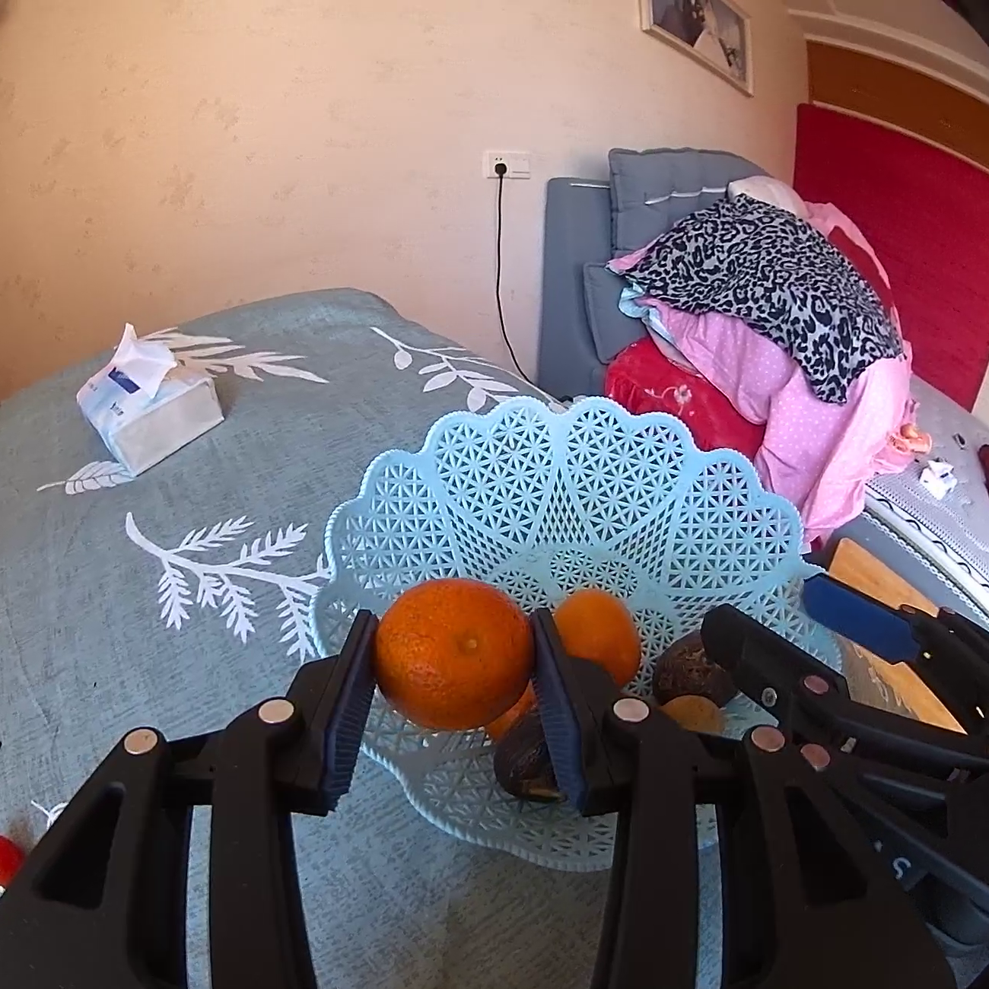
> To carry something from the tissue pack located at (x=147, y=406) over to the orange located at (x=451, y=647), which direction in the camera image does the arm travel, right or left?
right
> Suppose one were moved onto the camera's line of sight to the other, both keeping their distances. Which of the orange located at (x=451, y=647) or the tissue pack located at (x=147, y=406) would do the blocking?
the orange
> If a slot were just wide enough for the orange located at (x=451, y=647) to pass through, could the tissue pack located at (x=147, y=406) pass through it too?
no
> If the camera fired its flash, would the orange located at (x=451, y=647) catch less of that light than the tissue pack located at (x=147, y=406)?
no
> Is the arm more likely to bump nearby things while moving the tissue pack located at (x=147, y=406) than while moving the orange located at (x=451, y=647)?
yes
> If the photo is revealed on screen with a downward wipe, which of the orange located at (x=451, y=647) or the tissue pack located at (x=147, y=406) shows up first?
the tissue pack
